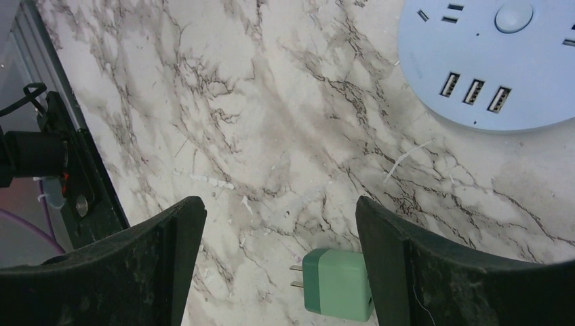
Input: If the image is given a quarter turn clockwise, would the green USB charger block at (334,284) end up above or below the round blue socket?
Output: above
Input: To push the green USB charger block at (334,284) away from the round blue socket, should I put my hand on the right or left side of the green USB charger block at (334,284), as seen from the camera?
Output: right
Input: Nudging the power strip so it sits further from the image's vertical centre line means moving it which way, right or left?
Output: right
